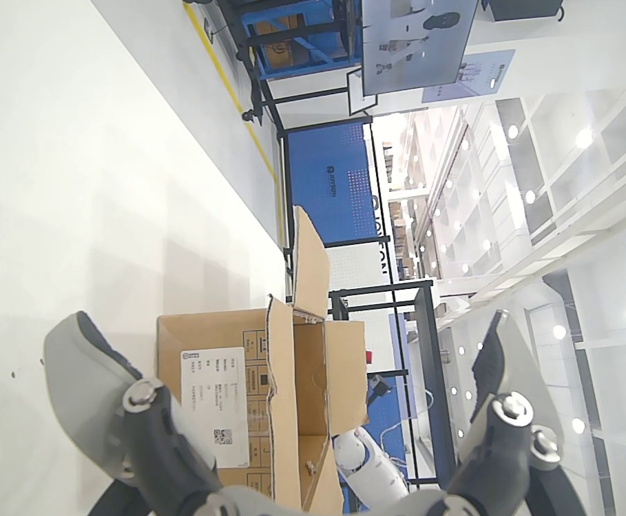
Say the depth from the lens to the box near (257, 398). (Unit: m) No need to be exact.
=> The box near (257, 398) lies at roughly 0.3 m from the camera.
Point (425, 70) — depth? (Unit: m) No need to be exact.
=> Point (425, 70) is at a depth of 2.8 m.
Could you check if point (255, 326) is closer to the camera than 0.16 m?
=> no
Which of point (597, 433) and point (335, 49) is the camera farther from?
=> Between point (335, 49) and point (597, 433), the one that lies farther from the camera is point (597, 433).
